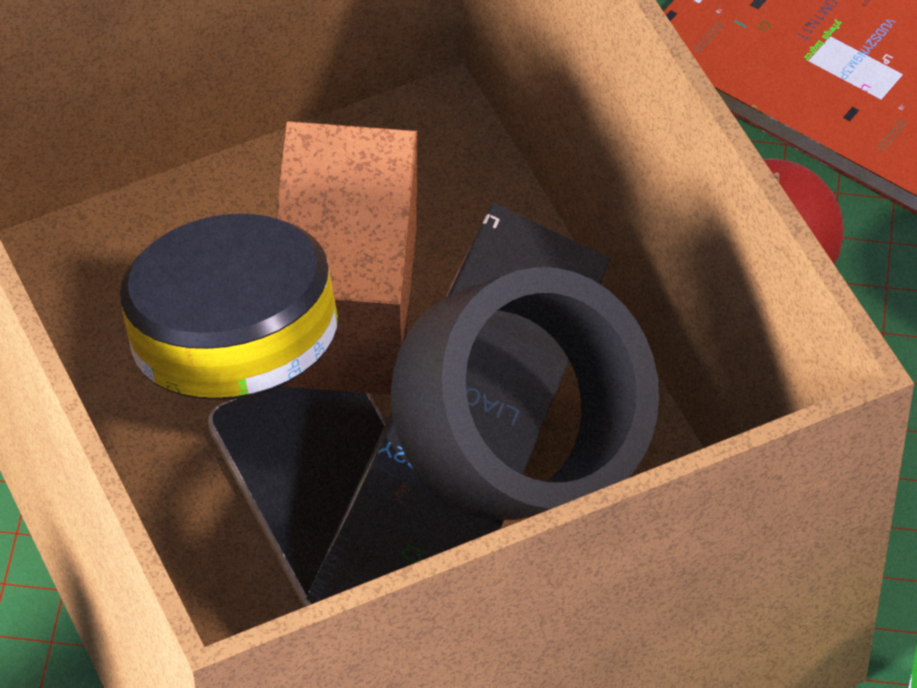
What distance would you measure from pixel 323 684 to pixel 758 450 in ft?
0.615

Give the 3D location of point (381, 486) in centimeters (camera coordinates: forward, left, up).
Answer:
(145.4, 3.2, -5.8)

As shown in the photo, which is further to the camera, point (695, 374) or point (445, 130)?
point (445, 130)

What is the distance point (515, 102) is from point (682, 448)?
0.196m

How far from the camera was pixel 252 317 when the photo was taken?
4.639 feet

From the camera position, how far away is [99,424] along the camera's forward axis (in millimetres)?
1630

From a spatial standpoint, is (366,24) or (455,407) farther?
(366,24)

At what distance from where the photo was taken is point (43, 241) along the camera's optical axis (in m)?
1.694

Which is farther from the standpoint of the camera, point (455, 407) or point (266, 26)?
point (266, 26)

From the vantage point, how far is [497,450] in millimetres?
1476

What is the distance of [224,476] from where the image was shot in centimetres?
161.3

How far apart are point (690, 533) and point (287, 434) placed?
11.31 inches

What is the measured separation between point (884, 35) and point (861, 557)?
378mm

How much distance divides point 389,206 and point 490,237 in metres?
0.071

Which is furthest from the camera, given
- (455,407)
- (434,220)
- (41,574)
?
(434,220)

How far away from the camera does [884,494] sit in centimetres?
143.0

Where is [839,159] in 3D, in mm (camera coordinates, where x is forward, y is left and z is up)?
(1713, -183, 89)

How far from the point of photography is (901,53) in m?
1.745

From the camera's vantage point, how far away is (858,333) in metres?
1.388

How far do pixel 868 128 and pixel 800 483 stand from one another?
36.6 centimetres

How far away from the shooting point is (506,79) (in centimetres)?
170.2

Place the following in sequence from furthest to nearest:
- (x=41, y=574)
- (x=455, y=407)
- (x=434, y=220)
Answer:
(x=434, y=220) > (x=41, y=574) > (x=455, y=407)

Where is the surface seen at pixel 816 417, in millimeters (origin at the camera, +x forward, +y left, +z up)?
(1364, -136, -28)
